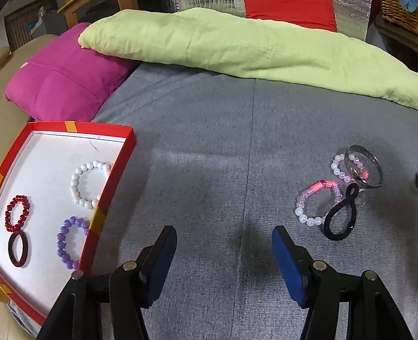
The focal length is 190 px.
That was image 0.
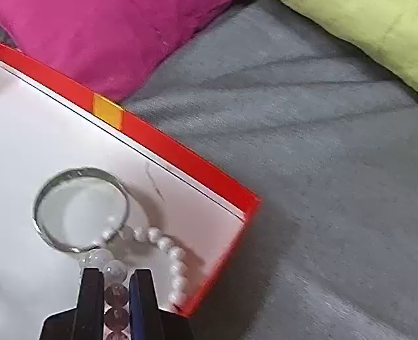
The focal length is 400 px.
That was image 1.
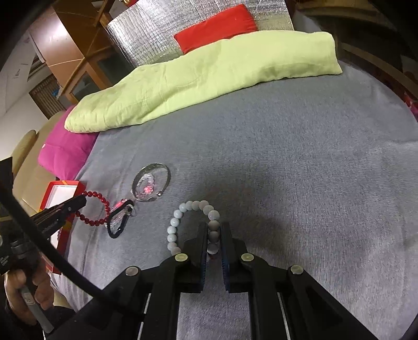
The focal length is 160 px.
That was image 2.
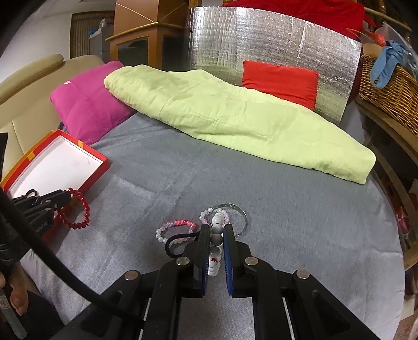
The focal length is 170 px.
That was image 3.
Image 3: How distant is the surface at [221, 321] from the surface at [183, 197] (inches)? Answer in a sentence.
Measured point to point, the surface at [183, 197] and the surface at [221, 321] are 8.4 inches apart.

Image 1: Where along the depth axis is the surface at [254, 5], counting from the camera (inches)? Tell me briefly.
The depth of the surface at [254, 5] is 16.3 inches.

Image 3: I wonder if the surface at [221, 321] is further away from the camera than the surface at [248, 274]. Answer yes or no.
Yes.

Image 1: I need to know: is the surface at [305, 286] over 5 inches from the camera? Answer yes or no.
Yes.

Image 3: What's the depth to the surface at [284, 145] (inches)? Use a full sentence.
The distance from the camera to the surface at [284, 145] comes out to 15.7 inches.

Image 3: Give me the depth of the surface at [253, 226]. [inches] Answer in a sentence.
The distance between the lens and the surface at [253, 226] is 9.9 inches.

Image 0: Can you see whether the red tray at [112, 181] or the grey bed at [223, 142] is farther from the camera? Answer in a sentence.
Of the red tray at [112, 181] and the grey bed at [223, 142], the one with the larger depth is the grey bed.

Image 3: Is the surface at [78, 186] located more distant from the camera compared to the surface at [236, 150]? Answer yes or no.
No.

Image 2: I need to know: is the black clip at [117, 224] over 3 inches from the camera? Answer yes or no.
Yes.

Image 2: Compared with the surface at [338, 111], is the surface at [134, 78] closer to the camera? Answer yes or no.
No.

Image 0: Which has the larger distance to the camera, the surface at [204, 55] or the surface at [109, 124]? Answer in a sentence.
Of the surface at [204, 55] and the surface at [109, 124], the more distant from the viewpoint is the surface at [204, 55].

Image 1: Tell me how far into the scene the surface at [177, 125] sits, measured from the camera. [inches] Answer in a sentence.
The distance between the lens and the surface at [177, 125] is 12.8 inches.

